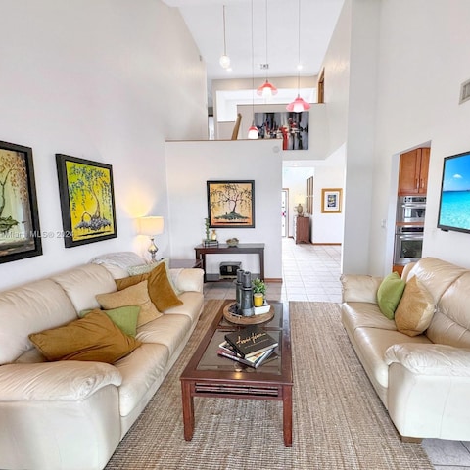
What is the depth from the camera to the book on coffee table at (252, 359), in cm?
174.9
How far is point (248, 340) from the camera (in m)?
1.837
